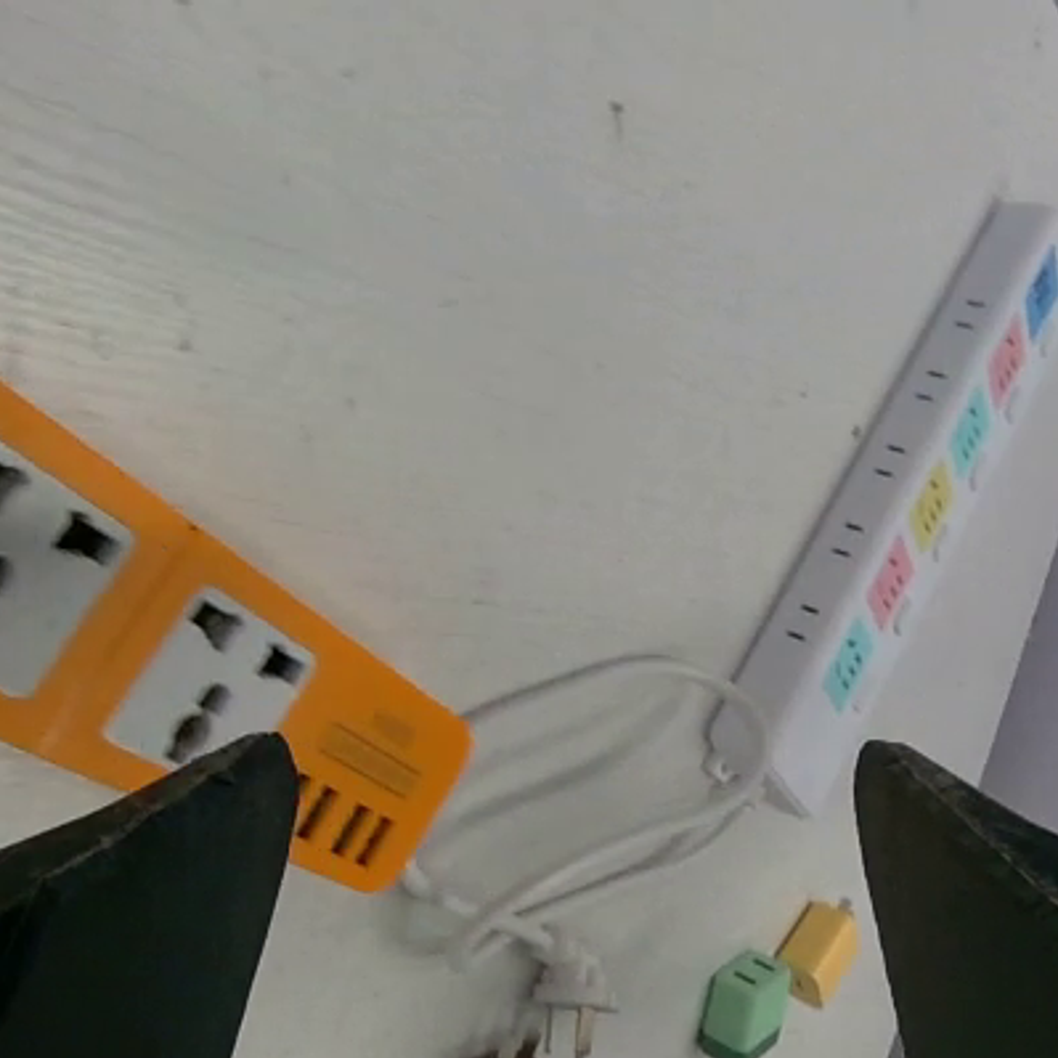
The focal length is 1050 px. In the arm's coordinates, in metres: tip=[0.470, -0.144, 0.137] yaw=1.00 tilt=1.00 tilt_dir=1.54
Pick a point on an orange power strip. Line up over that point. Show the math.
Orange power strip: at (72, 597)
Spot straight below the gripper: (218, 618)
Gap right in the picture ≈ -0.026 m
Gap up in the picture ≈ 0.012 m
Picture right, in the arm's axes = (cos(yaw), sin(yaw)) = (cos(1.00), sin(1.00)) = (0.540, 0.841)
Picture up, in the arm's axes = (-sin(yaw), cos(yaw)) = (-0.841, 0.540)
Move = gap right · picture right + gap up · picture up = -0.026 · (0.540, 0.841) + 0.012 · (-0.841, 0.540) = (-0.024, -0.015) m
New position = tip + move = (0.470, -0.144) + (-0.024, -0.015) = (0.446, -0.159) m
Length of the move = √((-0.024)² + (-0.015)²) = 0.028 m
Lined up already (within 0.02 m)? 0.028 ≥ 0.02, so no
